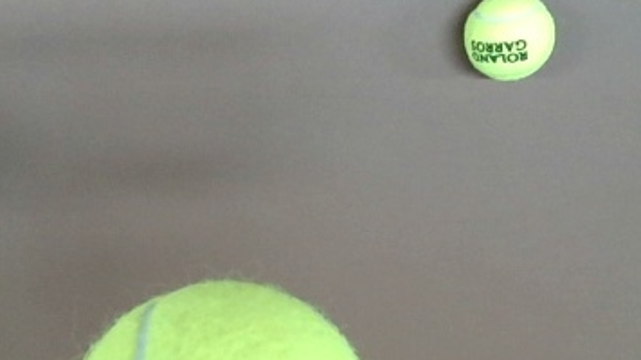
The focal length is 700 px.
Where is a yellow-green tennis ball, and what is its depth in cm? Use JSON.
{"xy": [508, 35], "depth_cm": 52.1}
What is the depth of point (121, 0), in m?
0.581
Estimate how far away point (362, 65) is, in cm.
59.0
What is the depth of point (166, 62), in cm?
59.5
